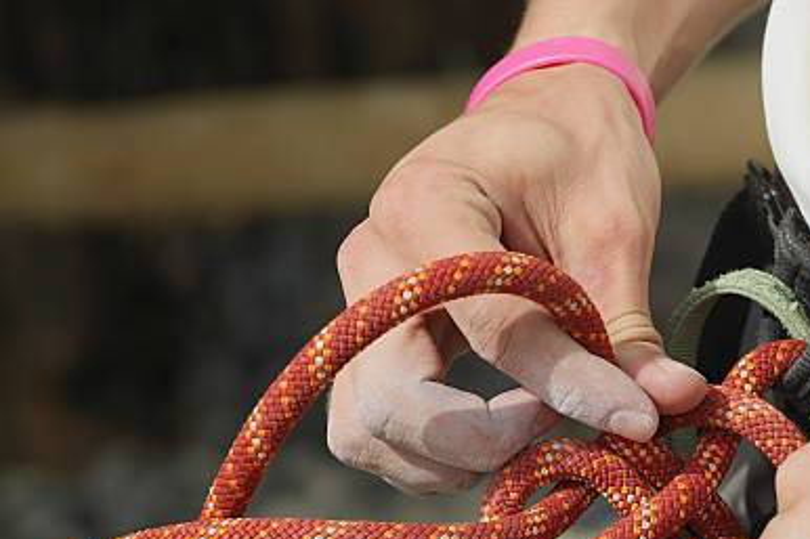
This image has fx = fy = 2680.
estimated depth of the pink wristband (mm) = 933
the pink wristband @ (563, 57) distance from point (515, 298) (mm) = 140
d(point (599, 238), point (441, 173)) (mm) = 57
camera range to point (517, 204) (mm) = 874
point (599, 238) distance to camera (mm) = 882
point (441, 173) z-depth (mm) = 863
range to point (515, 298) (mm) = 828
